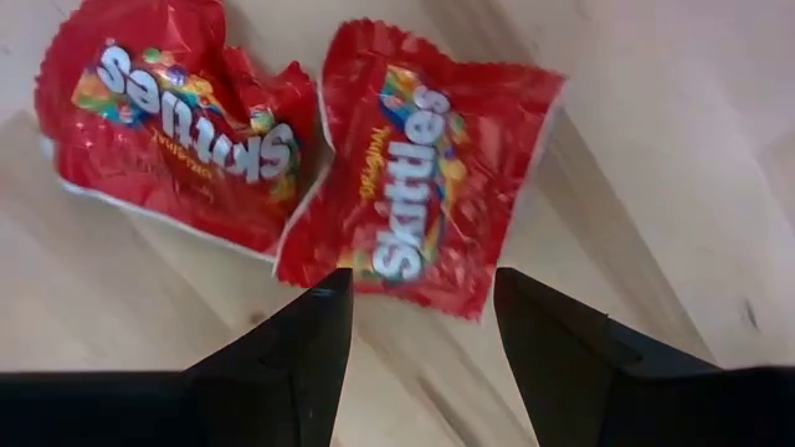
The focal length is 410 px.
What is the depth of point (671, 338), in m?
0.14
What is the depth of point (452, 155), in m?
0.12
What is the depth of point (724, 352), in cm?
14.7
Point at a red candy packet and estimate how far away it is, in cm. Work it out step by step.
Pixel: (437, 122)
Endpoints: (380, 292), (448, 58)
Size in pixels = √((448 - 380)² + (292 - 58)²) = 244 px
True size ≈ 7.2 cm
Depth = focal length × true size / size in pixels = 410 × 7.2 / 244 = 12.1 cm
